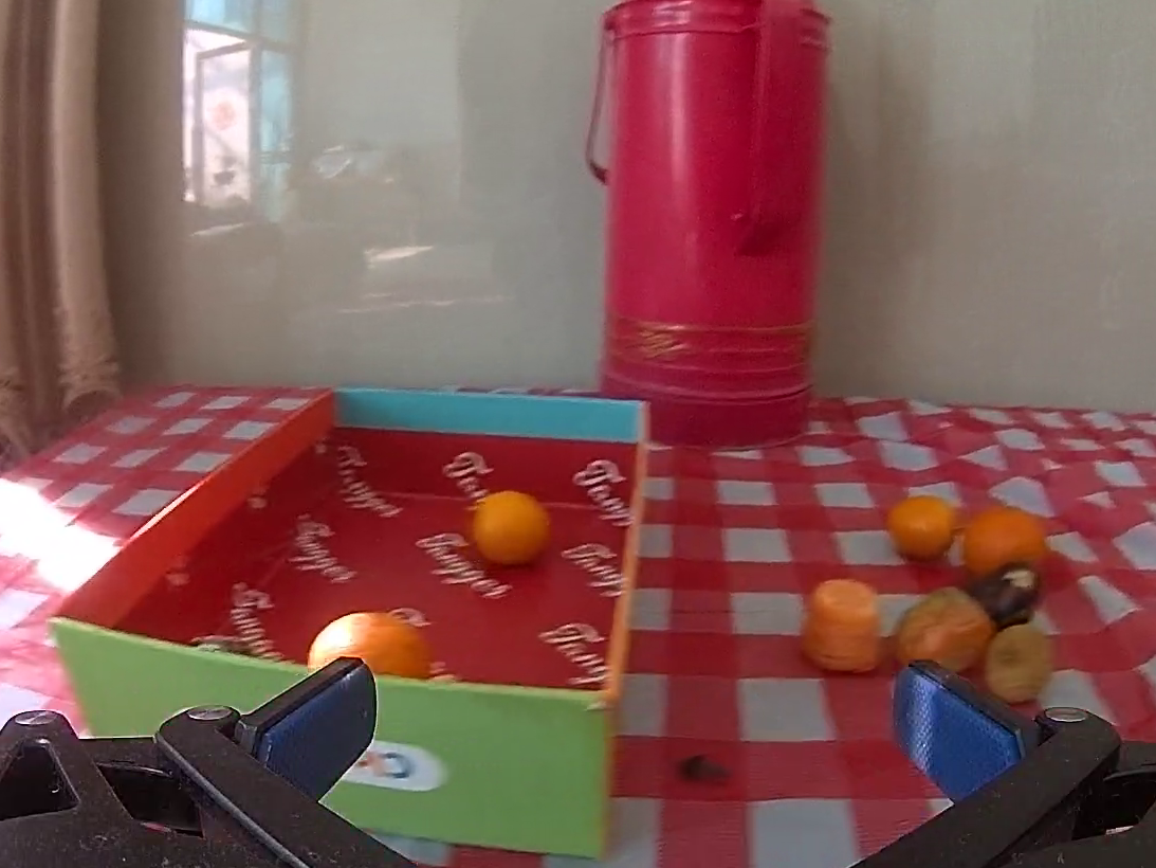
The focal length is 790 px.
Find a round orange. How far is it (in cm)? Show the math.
Location: (511, 525)
Edge pixels: (471, 528), (549, 528)
Size in the image = 549 - 471 = 78 px
True size ≈ 3.4 cm
Depth = focal length × true size / size in the image = 790 × 3.4 / 78 = 34.4 cm
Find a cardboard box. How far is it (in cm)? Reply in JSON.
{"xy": [334, 514], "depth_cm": 38.6}
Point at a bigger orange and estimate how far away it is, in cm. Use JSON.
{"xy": [998, 539], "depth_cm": 33.0}
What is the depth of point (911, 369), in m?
0.642
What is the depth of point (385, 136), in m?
0.588
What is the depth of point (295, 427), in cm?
35.4
